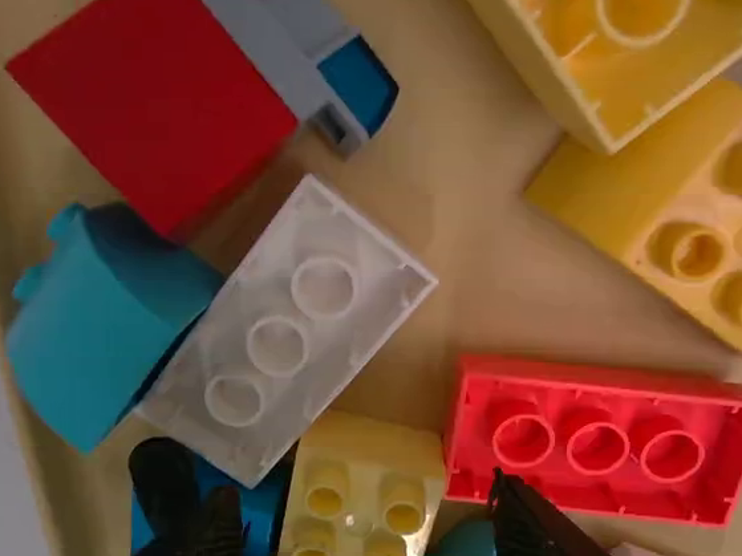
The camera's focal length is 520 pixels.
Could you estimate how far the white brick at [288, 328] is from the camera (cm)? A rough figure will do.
Roughly 11 centimetres.
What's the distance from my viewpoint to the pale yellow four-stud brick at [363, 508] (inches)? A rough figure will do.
Its depth is about 4 inches.
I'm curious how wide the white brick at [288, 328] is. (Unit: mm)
Around 33 millimetres across.
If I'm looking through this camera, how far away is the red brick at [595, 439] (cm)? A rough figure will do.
Approximately 12 centimetres.
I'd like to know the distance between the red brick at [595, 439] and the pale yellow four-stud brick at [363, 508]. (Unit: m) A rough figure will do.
That's roughly 0.05 metres.
